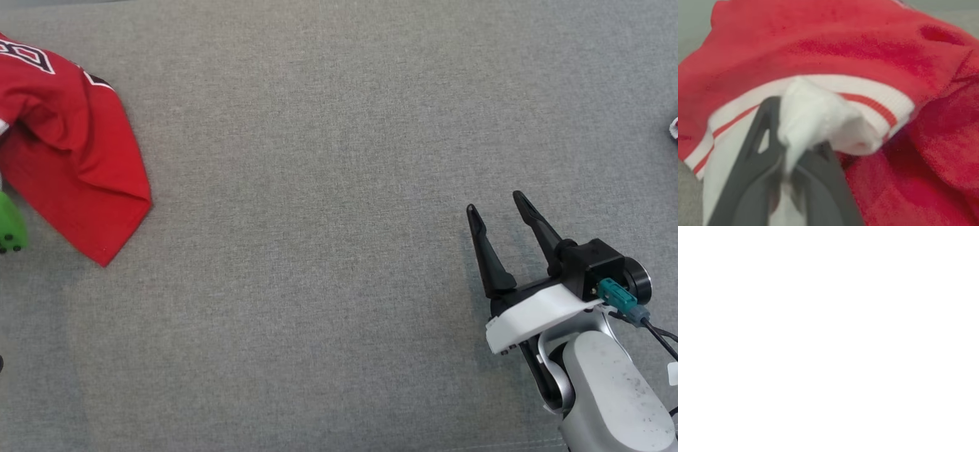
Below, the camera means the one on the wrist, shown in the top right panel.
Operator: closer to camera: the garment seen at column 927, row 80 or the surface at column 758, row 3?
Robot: garment seen at column 927, row 80
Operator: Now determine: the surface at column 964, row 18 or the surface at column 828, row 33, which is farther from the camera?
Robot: surface at column 964, row 18
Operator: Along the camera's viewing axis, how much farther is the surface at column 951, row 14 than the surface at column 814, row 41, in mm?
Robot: 181
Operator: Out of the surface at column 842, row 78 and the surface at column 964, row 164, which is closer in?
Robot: surface at column 842, row 78
